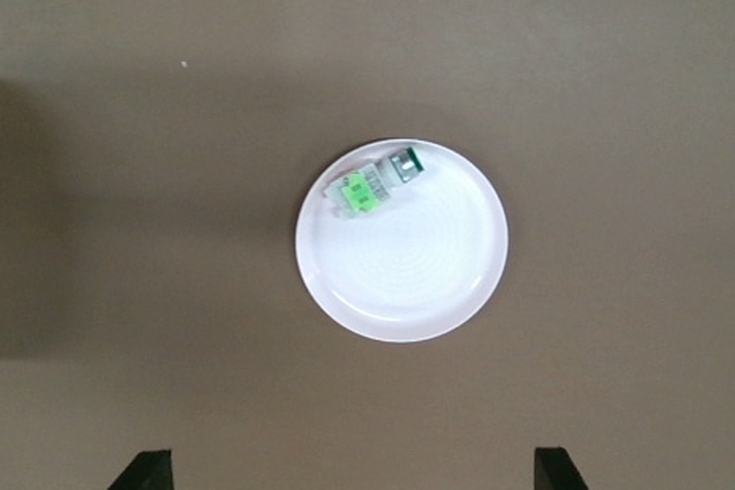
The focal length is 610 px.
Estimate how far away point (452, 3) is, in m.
0.50
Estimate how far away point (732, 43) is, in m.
0.51
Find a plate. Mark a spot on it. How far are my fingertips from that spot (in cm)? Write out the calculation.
Where the fingertips would meet: pixel (353, 457), depth ≈ 16.4 cm
Plate: pixel (402, 272), depth ≈ 55.9 cm
Ahead = object depth - fingertip depth = 55.9 - 16.4 = 39.5 cm
Right of the fingertips ≈ 1.8 cm
Down from the fingertips ≈ -2.5 cm
Straight-line distance = √(ahead² + right² + down²) = √(39.5² + 1.8² + (-2.5)²) = 39.6 cm
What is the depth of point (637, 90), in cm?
52.1
